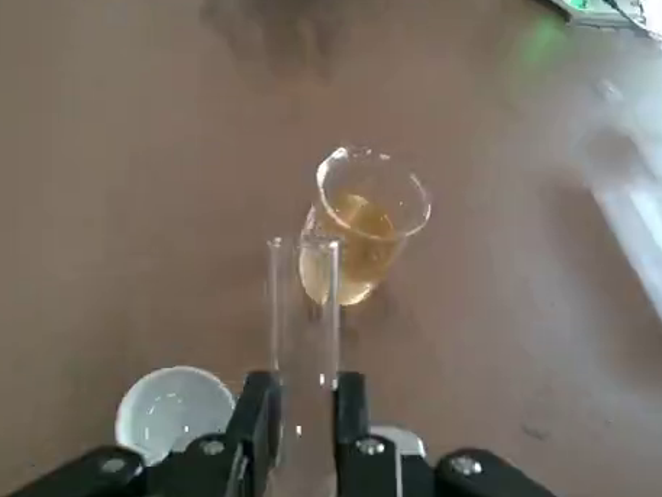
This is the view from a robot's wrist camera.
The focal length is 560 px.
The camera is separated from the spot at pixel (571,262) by 0.52 m.
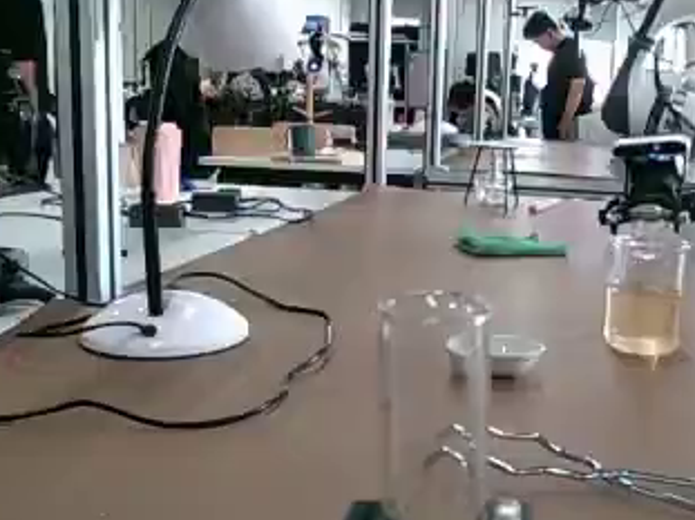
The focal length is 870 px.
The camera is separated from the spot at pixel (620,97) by 1.46 m.
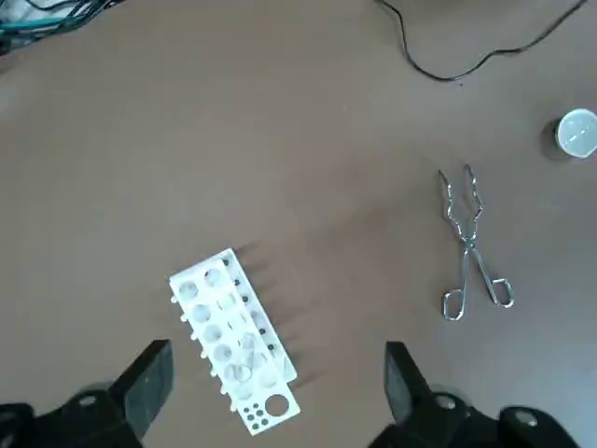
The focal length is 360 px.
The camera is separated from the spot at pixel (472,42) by 0.52 m.
